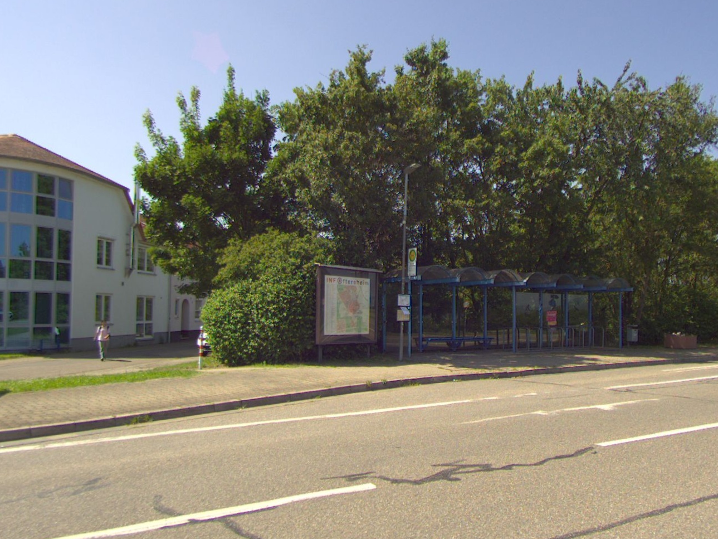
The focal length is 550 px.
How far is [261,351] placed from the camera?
15293 mm

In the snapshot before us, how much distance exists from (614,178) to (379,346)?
36.6 ft

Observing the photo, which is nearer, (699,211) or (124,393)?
(124,393)

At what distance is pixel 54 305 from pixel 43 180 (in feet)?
18.0

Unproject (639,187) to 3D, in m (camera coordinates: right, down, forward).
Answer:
(10.61, -2.98, 20.52)

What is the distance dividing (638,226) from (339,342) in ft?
47.2

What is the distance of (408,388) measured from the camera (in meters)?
10.6

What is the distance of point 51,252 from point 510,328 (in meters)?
20.7

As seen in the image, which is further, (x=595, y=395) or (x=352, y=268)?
(x=352, y=268)

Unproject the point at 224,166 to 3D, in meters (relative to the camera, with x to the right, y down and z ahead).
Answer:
(-4.31, -3.15, 17.98)

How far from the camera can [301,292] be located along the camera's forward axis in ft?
47.1

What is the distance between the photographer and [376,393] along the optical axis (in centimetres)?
1009

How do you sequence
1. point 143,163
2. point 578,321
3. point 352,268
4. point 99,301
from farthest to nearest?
point 99,301 → point 578,321 → point 143,163 → point 352,268

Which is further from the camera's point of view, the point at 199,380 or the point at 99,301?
the point at 99,301

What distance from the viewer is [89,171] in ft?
92.6

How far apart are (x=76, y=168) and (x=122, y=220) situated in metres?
4.77

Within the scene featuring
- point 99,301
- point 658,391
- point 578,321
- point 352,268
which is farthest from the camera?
point 99,301

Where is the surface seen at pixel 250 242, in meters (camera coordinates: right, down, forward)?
(-3.10, -0.74, 15.99)

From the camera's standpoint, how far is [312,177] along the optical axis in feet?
52.4

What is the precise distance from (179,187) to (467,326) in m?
11.6

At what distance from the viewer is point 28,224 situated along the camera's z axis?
2494 cm

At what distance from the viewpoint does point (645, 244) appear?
23306mm

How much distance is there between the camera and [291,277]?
47.2ft
